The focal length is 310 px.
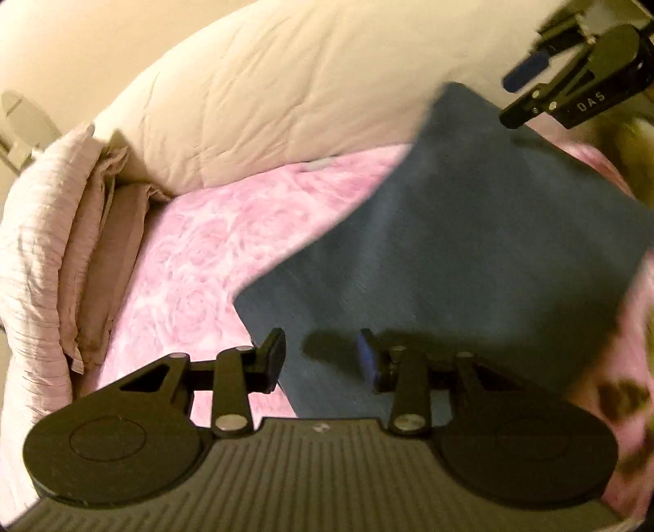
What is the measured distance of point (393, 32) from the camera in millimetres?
285

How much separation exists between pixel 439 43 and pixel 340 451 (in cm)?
40.3

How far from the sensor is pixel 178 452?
48mm

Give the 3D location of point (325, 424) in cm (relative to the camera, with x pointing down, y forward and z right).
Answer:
(3.6, 6.5, 0.0)

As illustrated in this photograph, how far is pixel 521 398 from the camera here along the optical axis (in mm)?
61

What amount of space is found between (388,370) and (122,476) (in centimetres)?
8.9

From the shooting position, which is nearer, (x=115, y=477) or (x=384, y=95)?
(x=115, y=477)

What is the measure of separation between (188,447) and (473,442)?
0.058m

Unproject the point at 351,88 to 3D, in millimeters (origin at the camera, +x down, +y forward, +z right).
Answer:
(-248, 361, 35)

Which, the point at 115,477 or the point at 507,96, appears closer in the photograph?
the point at 115,477

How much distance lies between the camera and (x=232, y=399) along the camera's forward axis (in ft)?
0.244

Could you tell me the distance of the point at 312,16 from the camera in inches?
11.89

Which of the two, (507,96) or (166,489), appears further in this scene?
(507,96)

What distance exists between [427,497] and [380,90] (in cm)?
41.9

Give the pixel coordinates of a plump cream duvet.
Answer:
(262, 102)

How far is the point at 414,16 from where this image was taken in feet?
0.854

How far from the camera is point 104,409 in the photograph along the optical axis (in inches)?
2.20

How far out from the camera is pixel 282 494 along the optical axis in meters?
0.043
